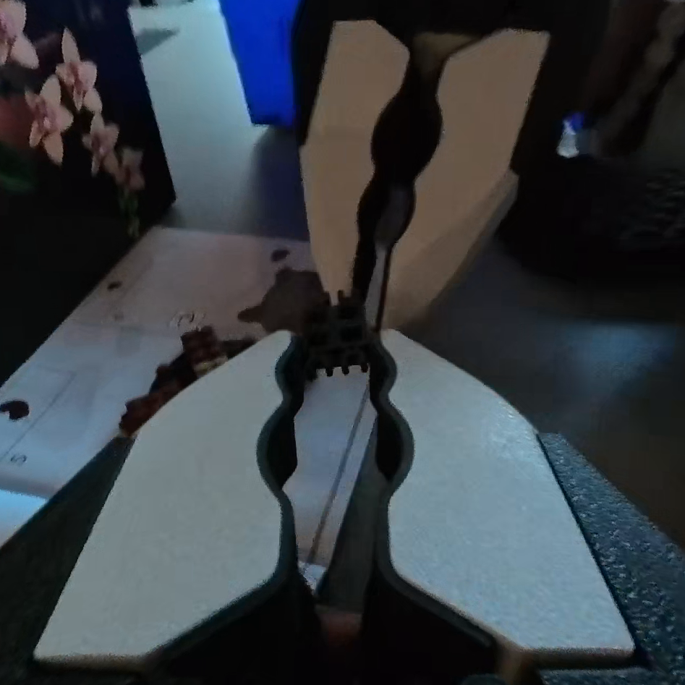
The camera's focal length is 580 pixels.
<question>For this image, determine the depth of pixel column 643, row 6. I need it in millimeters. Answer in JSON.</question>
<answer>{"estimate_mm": 221}</answer>
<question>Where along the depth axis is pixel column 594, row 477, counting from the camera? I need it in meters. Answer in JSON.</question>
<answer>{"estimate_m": 0.086}</answer>
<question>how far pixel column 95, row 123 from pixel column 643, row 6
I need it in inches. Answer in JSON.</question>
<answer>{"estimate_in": 10.0}</answer>
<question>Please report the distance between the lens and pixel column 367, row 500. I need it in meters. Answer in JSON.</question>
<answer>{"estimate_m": 0.219}</answer>
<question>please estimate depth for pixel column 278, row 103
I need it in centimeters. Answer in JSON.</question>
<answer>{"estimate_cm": 45.1}</answer>
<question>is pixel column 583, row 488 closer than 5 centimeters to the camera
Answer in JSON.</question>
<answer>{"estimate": false}</answer>
